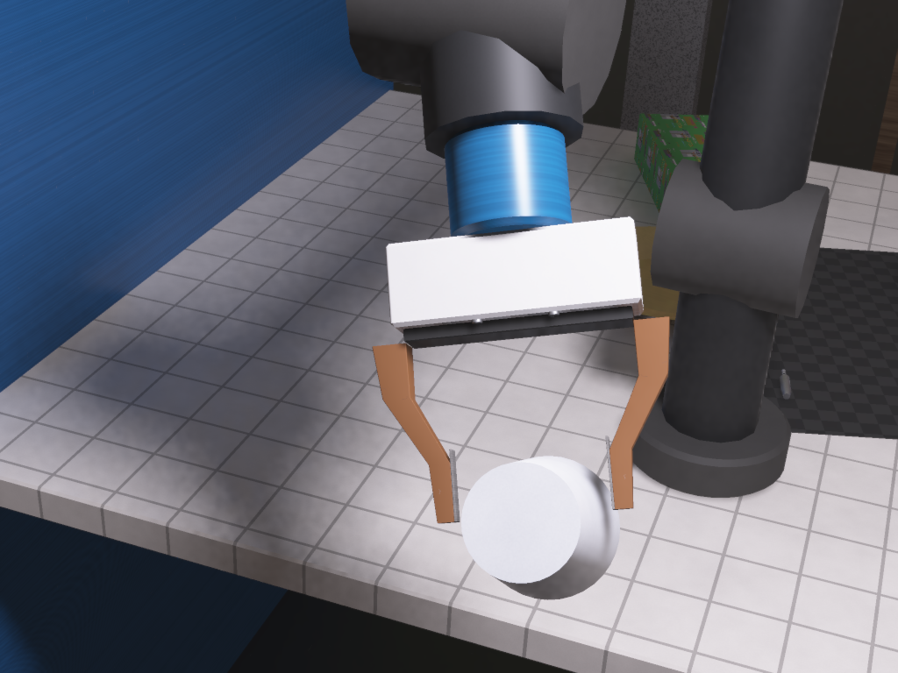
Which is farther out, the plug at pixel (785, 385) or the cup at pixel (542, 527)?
the plug
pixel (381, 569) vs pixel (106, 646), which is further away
pixel (106, 646)
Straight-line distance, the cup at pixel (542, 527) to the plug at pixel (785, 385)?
about 65.6cm
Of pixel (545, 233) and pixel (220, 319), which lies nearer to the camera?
pixel (545, 233)
